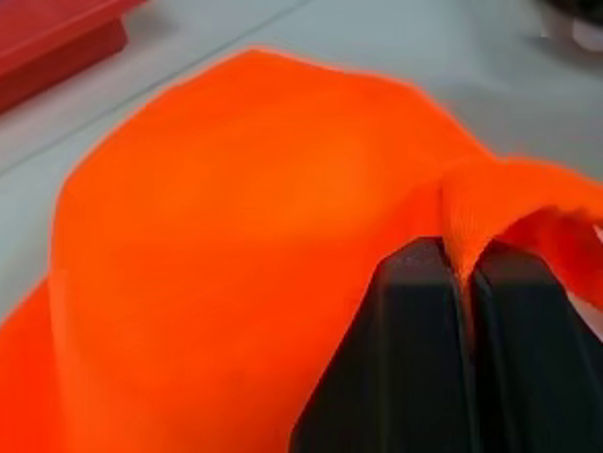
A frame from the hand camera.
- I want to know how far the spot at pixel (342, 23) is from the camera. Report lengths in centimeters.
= 33.5
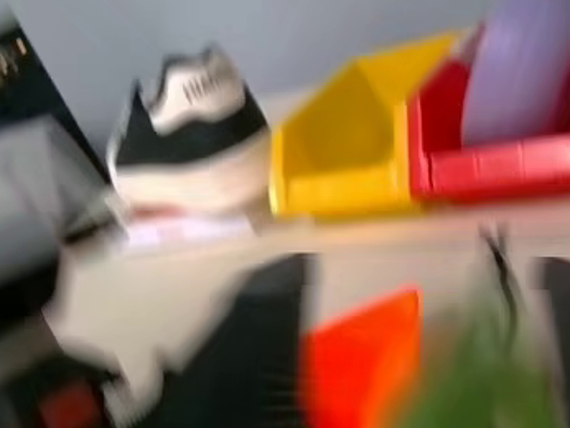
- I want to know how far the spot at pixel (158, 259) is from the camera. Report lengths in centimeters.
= 57.0
